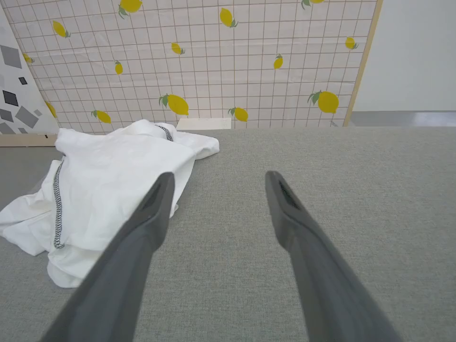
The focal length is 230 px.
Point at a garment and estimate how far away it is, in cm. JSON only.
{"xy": [106, 190], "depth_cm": 22.1}
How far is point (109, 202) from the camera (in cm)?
21.2
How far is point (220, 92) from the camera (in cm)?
90.1
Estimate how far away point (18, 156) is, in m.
1.114
